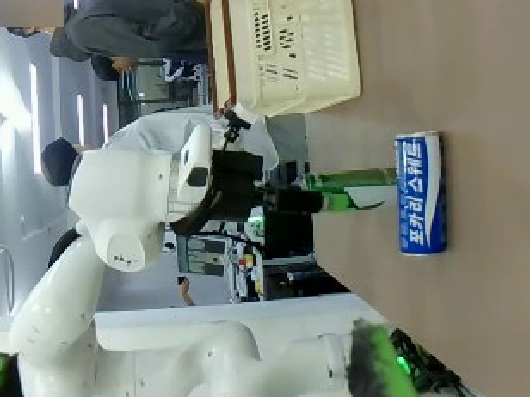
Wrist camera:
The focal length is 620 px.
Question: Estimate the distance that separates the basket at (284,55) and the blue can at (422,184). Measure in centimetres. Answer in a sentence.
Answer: Taking depth into account, the basket at (284,55) and the blue can at (422,184) are 35.3cm apart.

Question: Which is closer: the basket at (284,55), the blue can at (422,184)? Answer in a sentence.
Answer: Depth-wise, of the basket at (284,55) and the blue can at (422,184), the nearer is the blue can.

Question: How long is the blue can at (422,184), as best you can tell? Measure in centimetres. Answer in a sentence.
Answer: The longest side of the blue can at (422,184) is approximately 13.3cm.

